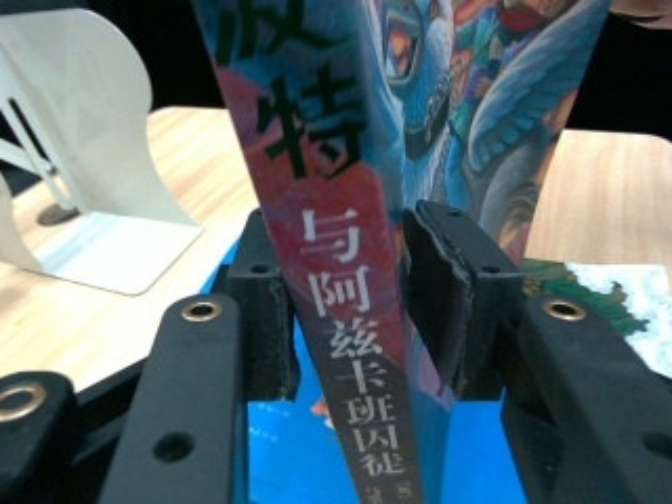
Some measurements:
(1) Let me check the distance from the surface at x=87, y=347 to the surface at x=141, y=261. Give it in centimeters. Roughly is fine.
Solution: around 8 cm
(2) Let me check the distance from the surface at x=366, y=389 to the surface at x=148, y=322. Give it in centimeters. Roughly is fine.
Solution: around 25 cm
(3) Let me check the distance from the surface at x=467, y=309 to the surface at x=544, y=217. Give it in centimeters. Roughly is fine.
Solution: around 30 cm
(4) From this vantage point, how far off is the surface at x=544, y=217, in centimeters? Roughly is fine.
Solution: around 34 cm
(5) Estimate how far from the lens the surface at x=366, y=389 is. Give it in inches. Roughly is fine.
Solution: around 4 in
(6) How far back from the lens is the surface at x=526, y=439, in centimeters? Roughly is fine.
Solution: around 7 cm
